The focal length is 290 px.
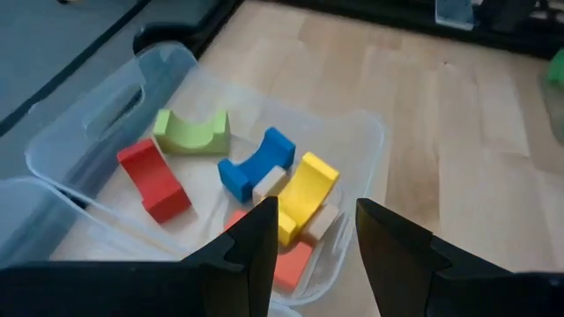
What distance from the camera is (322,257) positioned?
8.80 inches

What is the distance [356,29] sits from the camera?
409 mm

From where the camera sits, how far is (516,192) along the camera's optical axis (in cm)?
26.8

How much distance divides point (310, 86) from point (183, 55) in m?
0.149

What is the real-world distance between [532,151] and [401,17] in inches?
9.58

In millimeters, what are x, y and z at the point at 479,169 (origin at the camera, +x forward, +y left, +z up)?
(281, -194, -8)

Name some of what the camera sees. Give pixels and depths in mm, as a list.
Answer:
- red arch block [154, 179]: 229 mm
- yellow arch block [305, 191]: 214 mm
- blue arch block [255, 163]: 237 mm
- lime arch block [191, 132]: 260 mm

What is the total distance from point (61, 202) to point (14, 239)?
0.113 ft

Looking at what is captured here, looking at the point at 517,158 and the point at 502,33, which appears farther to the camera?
the point at 502,33

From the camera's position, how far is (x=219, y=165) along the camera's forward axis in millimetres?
225

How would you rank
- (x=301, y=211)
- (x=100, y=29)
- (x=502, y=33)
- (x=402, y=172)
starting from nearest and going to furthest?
(x=301, y=211) < (x=402, y=172) < (x=502, y=33) < (x=100, y=29)

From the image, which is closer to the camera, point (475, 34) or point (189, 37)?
point (189, 37)

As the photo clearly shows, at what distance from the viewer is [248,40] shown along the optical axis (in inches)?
14.96

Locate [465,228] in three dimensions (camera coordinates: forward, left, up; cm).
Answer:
(24.4, -15.6, -5.8)

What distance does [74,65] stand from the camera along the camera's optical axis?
1.552 m

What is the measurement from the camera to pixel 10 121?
130.5cm

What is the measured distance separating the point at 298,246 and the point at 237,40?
0.296 m

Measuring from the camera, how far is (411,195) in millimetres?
260
